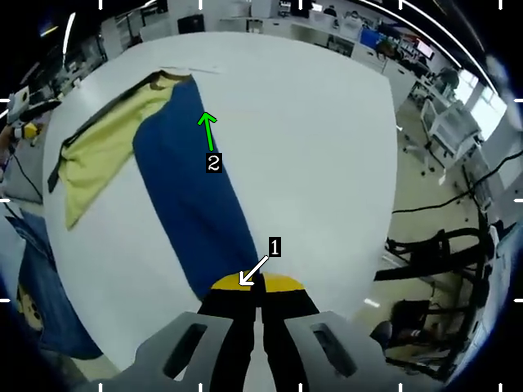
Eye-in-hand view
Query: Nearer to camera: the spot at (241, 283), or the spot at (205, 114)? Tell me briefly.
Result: Closer: the spot at (241, 283)
